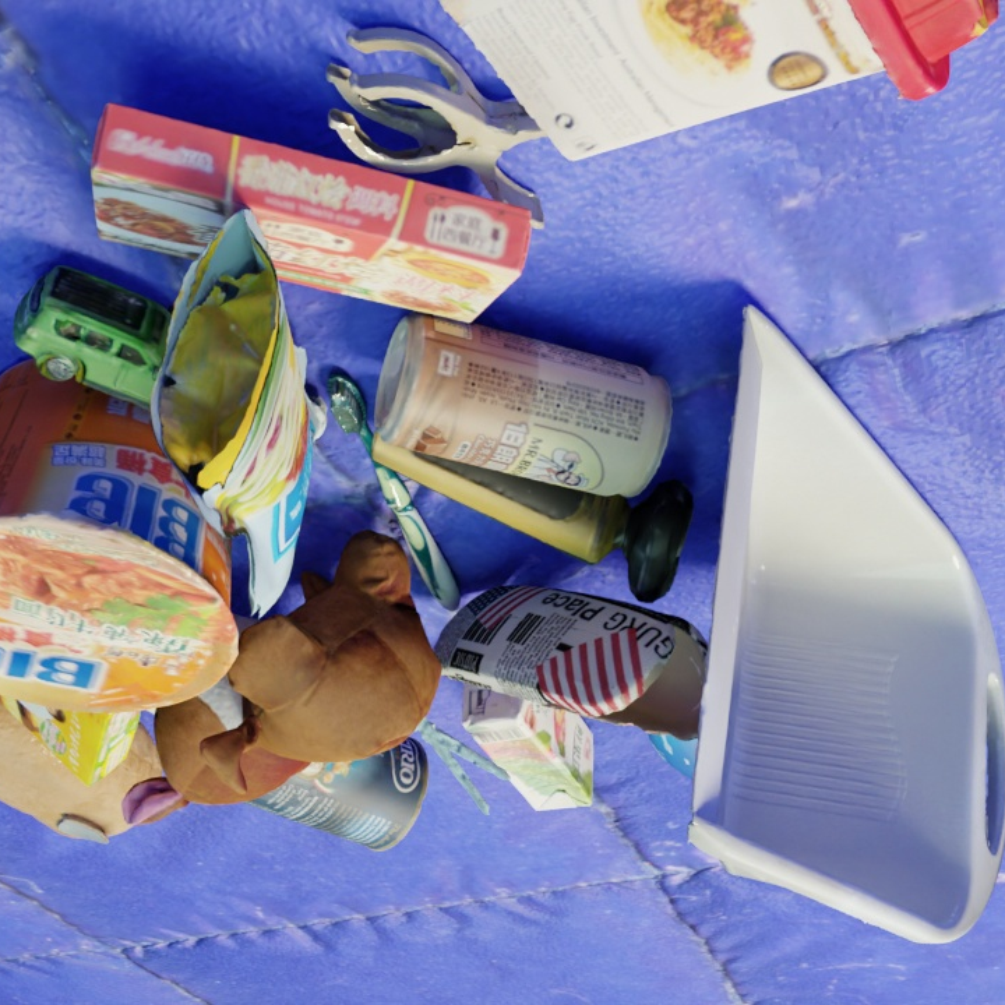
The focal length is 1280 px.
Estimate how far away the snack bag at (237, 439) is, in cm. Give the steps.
Opposite edges: (242, 211), (260, 616)
Physical size across the view ≈ 15.7 cm
Size in pixels = sqrt((260 - 242)^2 + (616 - 211)^2) = 405 px
Depth = focal length * physical size / size in pixels = 1280 * 15.7 / 405 = 49.6 cm
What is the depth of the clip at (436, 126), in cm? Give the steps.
Opposite edges: (347, 35), (543, 225)
Physical size across the view ≈ 9.6 cm
Size in pixels = sqrt((543 - 347)^2 + (225 - 35)^2) = 273 px
Depth = focal length * physical size / size in pixels = 1280 * 9.6 / 273 = 45.0 cm
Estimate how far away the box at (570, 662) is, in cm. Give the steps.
Opposite edges: (447, 622), (703, 683)
Physical size across the view ≈ 13.1 cm
Size in pixels = sqrt((703 - 447)^2 + (683 - 622)^2) = 263 px
Depth = focal length * physical size / size in pixels = 1280 * 13.1 / 263 = 63.8 cm
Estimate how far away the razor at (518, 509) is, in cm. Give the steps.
Opposite edges: (374, 459), (693, 505)
Physical size across the view ≈ 15.0 cm
Size in pixels = sqrt((693 - 374)^2 + (505 - 459)^2) = 322 px
Depth = focal length * physical size / size in pixels = 1280 * 15.0 / 322 = 59.6 cm
